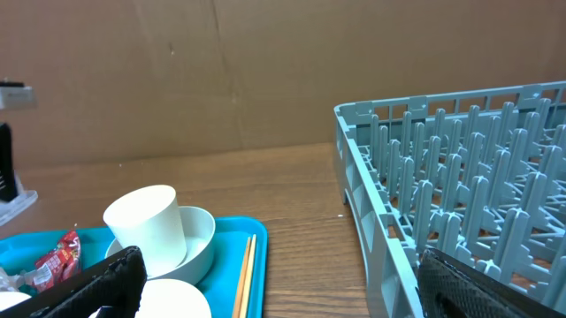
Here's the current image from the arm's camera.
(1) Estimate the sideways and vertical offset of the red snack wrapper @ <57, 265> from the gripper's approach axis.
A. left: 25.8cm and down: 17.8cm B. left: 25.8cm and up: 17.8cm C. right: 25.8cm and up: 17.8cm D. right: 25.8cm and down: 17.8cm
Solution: A
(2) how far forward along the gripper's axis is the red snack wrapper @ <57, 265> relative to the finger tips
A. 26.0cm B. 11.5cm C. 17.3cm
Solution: C
